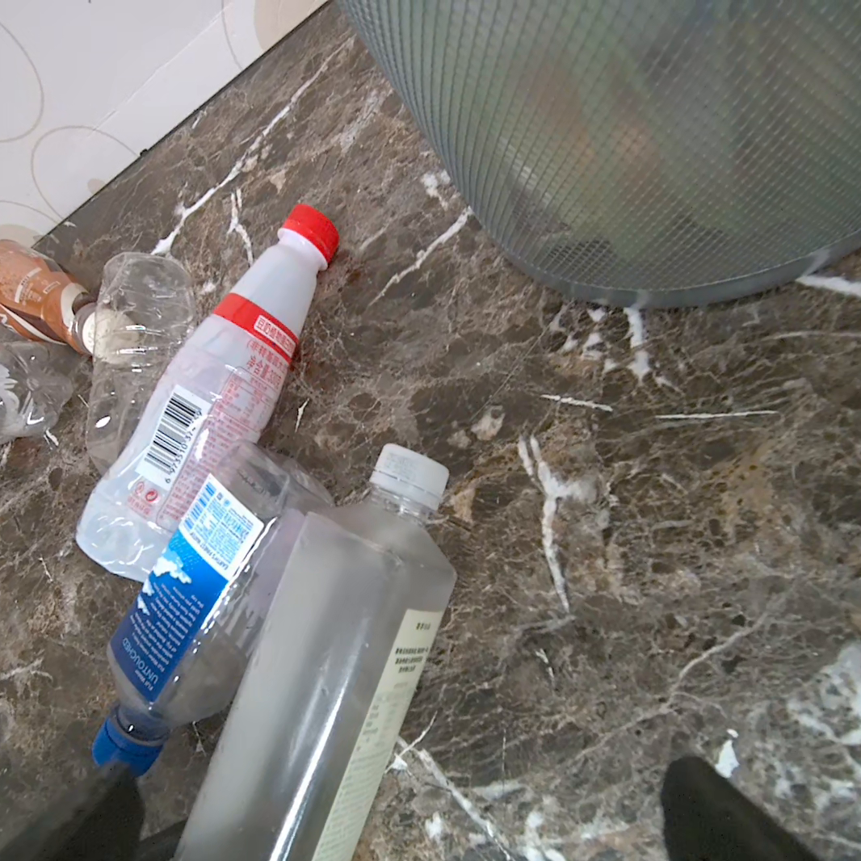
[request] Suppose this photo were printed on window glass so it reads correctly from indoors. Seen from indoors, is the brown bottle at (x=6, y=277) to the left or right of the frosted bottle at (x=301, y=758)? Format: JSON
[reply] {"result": "left"}
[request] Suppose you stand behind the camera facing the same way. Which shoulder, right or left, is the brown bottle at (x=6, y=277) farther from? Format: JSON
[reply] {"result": "right"}
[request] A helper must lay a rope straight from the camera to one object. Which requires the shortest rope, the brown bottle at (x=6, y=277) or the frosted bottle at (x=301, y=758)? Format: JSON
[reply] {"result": "the frosted bottle"}
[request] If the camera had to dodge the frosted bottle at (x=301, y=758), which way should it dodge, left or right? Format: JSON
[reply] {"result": "right"}
